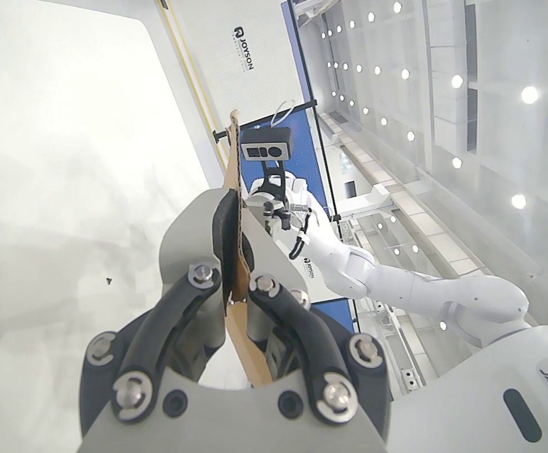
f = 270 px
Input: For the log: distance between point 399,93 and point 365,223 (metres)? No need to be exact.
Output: 3.1 m
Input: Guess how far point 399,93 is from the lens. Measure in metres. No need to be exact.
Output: 6.0 m
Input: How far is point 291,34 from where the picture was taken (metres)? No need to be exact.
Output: 2.6 m
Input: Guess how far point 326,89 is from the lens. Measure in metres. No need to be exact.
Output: 7.6 m
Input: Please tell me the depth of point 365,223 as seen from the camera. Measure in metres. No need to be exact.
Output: 7.2 m
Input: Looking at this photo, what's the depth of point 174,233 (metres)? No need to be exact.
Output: 0.1 m
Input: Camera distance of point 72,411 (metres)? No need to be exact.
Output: 0.2 m
